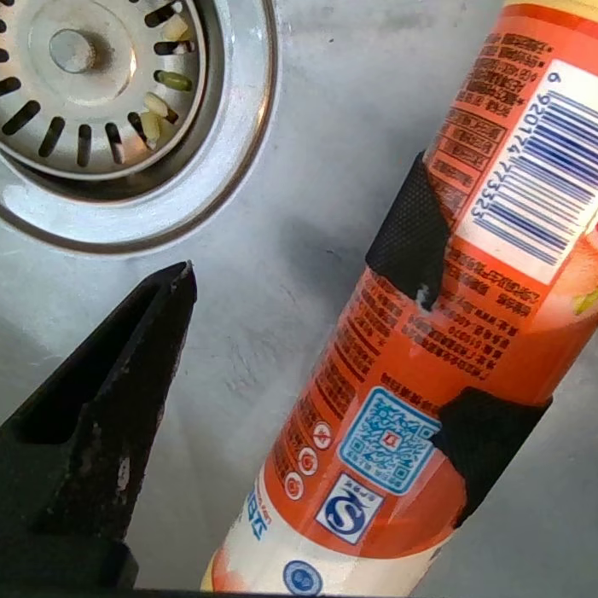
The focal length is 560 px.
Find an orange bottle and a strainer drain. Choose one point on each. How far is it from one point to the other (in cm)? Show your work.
Orange bottle: at (525, 171), depth ≈ 10.0 cm
Strainer drain: at (75, 76), depth ≈ 16.8 cm
Offset across the image ≈ 12.5 cm
Depth offset = 16.8 - 10.0 = 6.8 cm
Distance = sqrt(offset across the image^2 + depth offset^2) = sqrt(12.5^2 + 6.8^2) = 14.2 cm
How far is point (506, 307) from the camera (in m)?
0.104
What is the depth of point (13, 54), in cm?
16.9
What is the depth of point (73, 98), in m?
0.170
